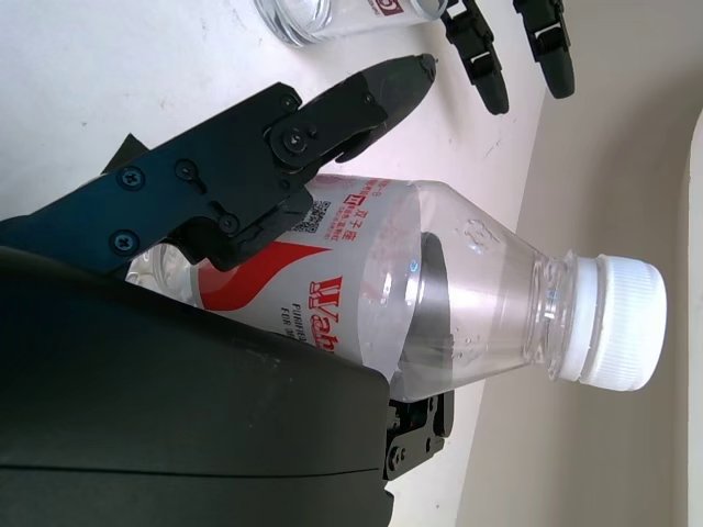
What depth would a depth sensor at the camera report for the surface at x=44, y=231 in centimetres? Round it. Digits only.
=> 6
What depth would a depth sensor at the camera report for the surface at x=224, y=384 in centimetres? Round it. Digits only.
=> 6
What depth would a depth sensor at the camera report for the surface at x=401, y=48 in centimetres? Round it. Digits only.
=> 36
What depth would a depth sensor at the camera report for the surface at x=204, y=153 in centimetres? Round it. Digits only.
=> 8
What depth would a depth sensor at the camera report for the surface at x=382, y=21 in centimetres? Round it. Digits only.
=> 22
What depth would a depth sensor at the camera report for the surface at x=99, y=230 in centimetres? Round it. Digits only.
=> 7
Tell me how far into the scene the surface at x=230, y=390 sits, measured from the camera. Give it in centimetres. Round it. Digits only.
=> 6
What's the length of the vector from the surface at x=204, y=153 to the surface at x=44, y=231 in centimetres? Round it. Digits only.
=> 3
